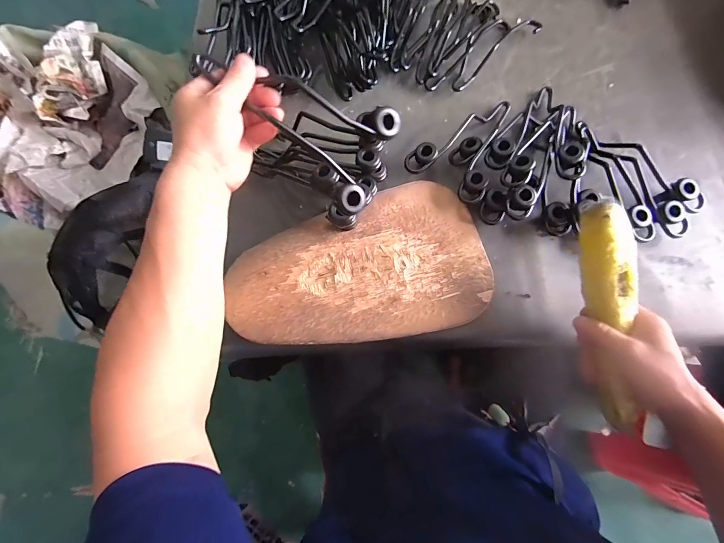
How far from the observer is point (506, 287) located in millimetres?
451

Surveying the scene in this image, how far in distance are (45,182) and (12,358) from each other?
116.9cm

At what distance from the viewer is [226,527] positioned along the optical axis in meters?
0.213

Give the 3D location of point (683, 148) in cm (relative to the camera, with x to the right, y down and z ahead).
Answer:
(49.1, -18.9, 50.0)

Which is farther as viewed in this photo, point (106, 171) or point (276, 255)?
point (106, 171)

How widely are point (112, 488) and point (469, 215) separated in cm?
45.8

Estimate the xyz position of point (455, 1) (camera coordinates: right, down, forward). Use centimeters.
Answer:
(15.6, -45.1, 54.5)

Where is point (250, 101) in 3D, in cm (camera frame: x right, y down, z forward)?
(-10.6, -16.3, 31.3)

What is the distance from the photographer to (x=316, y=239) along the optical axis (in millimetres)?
457

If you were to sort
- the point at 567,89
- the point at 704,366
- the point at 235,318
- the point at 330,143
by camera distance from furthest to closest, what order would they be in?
the point at 704,366, the point at 567,89, the point at 330,143, the point at 235,318

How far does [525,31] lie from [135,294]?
2.294 feet

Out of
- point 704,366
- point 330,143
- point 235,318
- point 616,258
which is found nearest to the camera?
point 616,258

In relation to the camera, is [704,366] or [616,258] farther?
[704,366]

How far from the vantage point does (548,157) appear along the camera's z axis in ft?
1.483

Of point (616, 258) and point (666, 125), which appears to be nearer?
point (616, 258)

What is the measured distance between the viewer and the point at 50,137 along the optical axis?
66.9 centimetres

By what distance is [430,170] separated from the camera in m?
0.500

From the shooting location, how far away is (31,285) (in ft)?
2.118

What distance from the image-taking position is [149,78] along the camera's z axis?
2.148ft

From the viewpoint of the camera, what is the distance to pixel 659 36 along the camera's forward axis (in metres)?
0.560

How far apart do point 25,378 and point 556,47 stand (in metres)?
2.066

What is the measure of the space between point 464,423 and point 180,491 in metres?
0.384

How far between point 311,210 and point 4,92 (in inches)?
33.96
